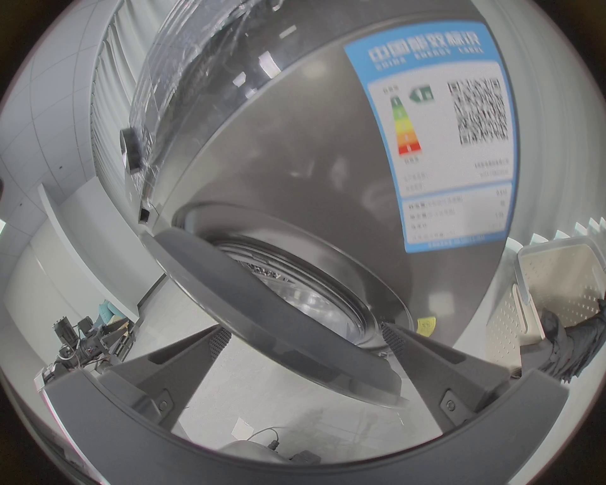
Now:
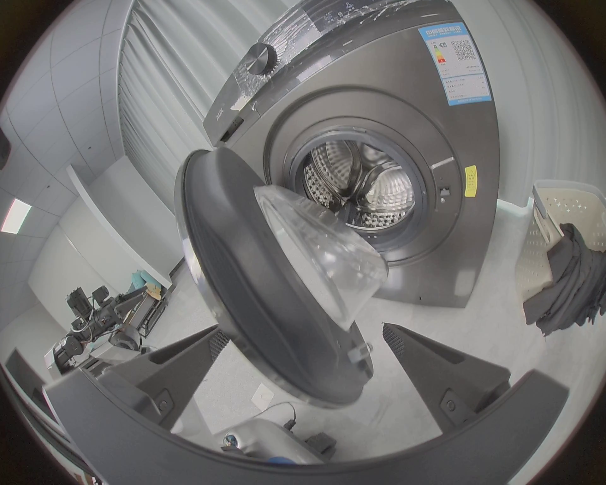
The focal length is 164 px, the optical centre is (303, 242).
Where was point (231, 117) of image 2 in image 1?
[138, 204]
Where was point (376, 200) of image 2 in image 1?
hidden
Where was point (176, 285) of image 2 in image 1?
[144, 318]
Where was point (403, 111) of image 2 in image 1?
[315, 247]
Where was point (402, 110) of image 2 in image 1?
[314, 246]
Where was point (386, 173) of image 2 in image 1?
hidden
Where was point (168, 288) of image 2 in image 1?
[135, 322]
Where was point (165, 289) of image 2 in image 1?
[132, 323]
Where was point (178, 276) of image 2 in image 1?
[146, 308]
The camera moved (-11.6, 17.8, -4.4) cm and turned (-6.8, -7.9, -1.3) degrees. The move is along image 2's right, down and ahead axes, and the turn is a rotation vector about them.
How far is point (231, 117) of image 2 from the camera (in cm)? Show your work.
In image 1: (138, 204)
Lens distortion: too large to triangulate
Depth ≈ 30.4 cm
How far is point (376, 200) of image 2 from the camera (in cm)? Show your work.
In image 1: hidden, so can't triangulate
Depth ≈ 62.0 cm
